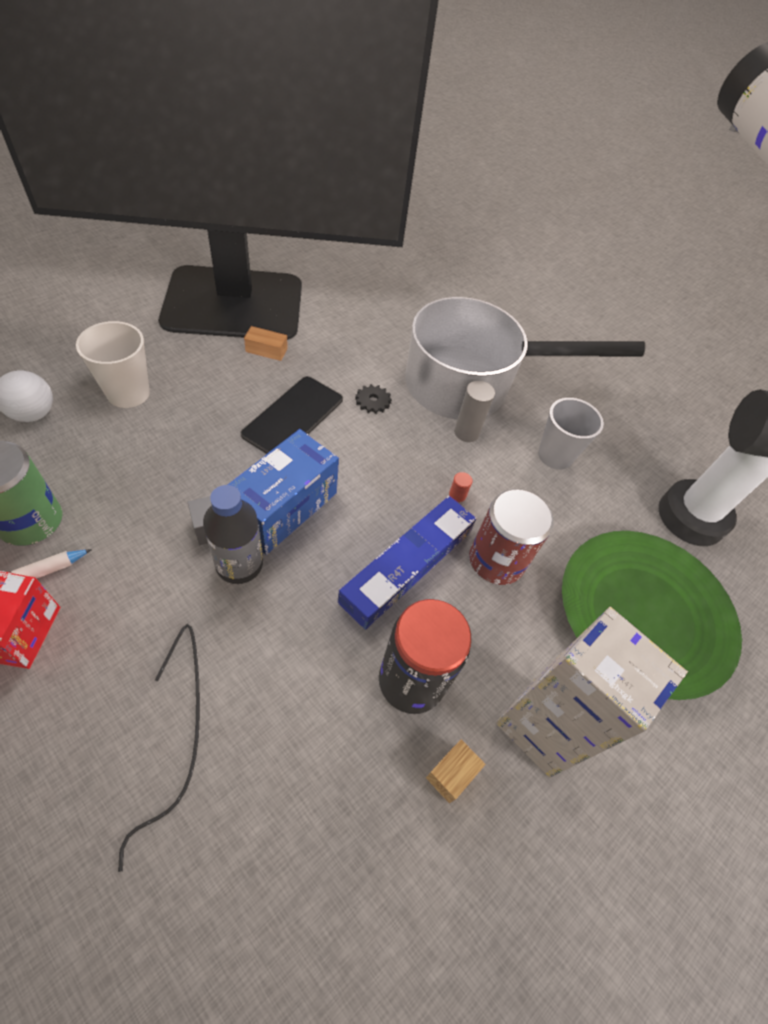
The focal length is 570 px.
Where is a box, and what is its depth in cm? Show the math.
Position in the image: (405, 562)
Opposite edges: (392, 544), (422, 576)
Apparent size = sqrt((422 - 392)^2 + (576 - 544)^2) = 44 px
Real size: about 5.3 cm
Depth = focal length * real size / apparent size = 570 * 5.3 / 44 = 68.7 cm
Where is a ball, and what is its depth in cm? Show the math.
Position in the image: (24, 396)
Opposite edges: (26, 371), (26, 421)
Apparent size = 421 - 371 = 50 px
Real size: about 6.4 cm
Depth = focal length * real size / apparent size = 570 * 6.4 / 50 = 73.0 cm
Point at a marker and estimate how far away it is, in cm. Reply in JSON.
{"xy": [51, 564], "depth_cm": 65.5}
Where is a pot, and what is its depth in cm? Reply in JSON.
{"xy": [480, 350], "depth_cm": 95.0}
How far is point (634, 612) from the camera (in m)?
0.716
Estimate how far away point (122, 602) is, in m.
0.656
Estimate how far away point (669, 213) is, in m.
1.302
